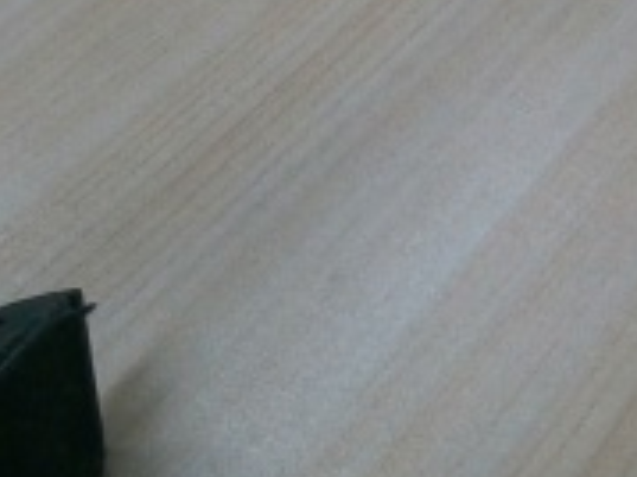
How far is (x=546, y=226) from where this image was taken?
0.119 m

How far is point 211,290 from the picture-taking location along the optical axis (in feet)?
0.400

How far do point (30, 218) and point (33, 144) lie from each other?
0.049 ft

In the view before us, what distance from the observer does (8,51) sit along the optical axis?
15.1 cm

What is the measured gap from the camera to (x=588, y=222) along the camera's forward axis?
118mm

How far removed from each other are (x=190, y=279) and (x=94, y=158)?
0.029 m

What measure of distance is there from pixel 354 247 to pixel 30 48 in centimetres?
7.5

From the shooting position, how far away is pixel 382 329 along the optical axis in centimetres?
11.4

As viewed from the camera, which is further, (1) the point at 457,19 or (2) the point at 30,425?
(1) the point at 457,19

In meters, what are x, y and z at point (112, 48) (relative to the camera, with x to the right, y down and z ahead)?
(-0.037, -0.035, 0.147)

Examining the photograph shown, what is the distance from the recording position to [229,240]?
0.125m

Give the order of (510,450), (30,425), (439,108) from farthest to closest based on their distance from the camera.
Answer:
(439,108) > (510,450) > (30,425)

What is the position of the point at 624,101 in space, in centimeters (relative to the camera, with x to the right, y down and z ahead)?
(5.3, -2.4, 12.9)

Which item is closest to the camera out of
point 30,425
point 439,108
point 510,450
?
point 30,425

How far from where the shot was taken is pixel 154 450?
110 mm

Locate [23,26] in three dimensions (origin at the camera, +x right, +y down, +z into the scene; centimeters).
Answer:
(-5.5, -4.0, 15.3)

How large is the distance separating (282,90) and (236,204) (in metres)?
0.023

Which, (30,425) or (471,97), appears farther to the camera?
(471,97)

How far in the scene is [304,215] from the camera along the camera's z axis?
125 mm

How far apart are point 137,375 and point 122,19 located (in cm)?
7.0

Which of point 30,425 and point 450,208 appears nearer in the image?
point 30,425

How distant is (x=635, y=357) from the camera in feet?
0.349

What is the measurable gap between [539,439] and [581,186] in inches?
1.67
